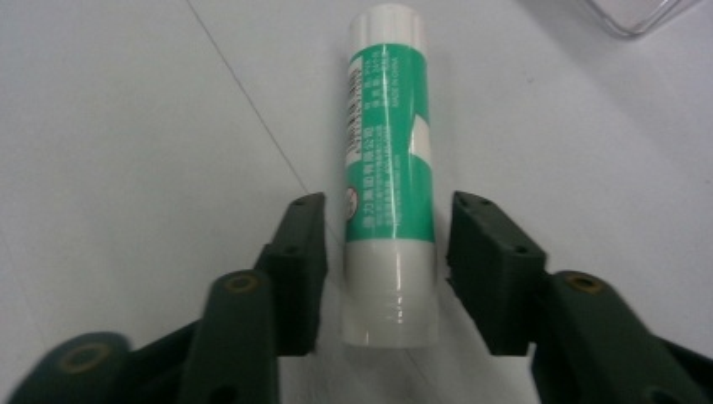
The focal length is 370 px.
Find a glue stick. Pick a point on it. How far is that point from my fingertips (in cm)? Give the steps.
Where the fingertips would meet: at (384, 222), depth ~ 11.2 cm
Glue stick: at (389, 302), depth ~ 8.9 cm
Ahead = object depth - fingertip depth = 8.9 - 11.2 = -2.3 cm
Right of the fingertips ~ -0.1 cm
Down from the fingertips ~ 1.8 cm
Total distance = sqrt(ahead**2 + right**2 + down**2) = sqrt((-2.3)**2 + (-0.1)**2 + 1.8**2) = 2.9 cm
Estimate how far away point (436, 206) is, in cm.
11.9
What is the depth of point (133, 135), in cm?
12.7
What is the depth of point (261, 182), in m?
0.122
